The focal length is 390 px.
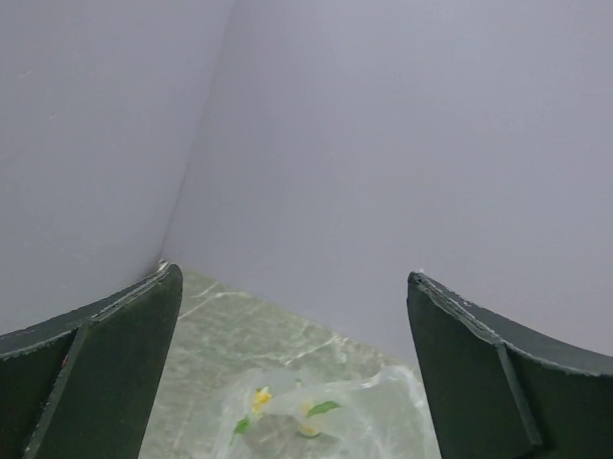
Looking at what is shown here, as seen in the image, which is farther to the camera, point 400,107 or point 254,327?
point 254,327

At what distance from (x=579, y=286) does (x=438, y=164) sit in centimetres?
40.6

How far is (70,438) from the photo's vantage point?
0.269 feet

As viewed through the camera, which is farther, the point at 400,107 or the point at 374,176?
the point at 374,176

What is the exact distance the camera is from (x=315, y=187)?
79.7cm

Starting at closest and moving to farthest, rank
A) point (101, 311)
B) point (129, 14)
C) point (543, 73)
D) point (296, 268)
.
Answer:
point (101, 311)
point (129, 14)
point (543, 73)
point (296, 268)

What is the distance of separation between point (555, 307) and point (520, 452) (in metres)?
0.918

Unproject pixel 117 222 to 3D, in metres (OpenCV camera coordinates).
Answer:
(-0.286, -0.011, 0.593)

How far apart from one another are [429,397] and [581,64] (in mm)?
743

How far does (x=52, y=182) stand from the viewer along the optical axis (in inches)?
15.69

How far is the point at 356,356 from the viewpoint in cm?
88.3

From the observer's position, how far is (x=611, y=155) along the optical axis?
2.271ft

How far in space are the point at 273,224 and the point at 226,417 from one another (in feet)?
1.444

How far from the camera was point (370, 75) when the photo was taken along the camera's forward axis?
696mm

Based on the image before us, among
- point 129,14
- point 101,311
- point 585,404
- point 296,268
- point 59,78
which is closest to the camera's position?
point 585,404

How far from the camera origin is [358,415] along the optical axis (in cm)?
73.3

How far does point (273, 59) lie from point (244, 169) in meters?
0.218

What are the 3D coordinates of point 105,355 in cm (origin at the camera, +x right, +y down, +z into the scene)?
(-4.9, 3.1, 9.5)

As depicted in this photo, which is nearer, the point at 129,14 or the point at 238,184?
the point at 129,14

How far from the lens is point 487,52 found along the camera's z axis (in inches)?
25.79

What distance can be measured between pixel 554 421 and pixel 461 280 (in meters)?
0.833

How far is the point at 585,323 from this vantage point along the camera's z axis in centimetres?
83.7

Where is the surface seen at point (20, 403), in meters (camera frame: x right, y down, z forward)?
(-0.050, 0.030, 0.068)
